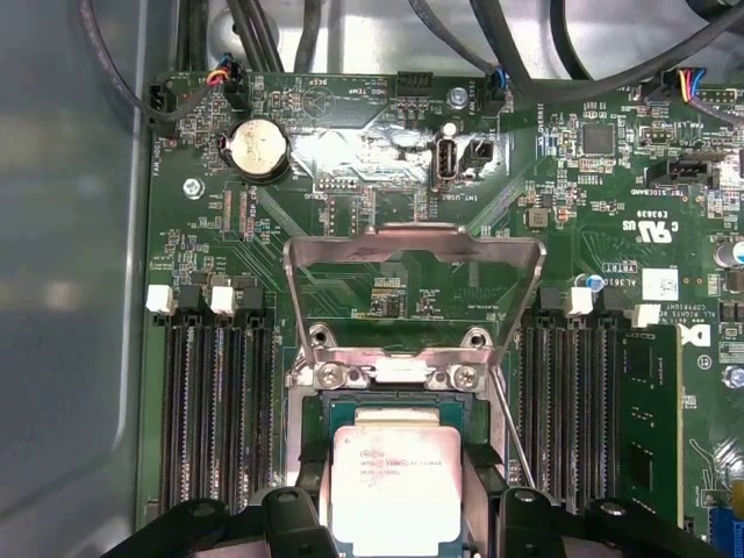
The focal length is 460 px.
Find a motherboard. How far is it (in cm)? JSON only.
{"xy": [621, 365], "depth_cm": 15.7}
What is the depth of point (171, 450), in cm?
16.0
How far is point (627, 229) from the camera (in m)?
0.167
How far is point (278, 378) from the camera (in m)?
0.162
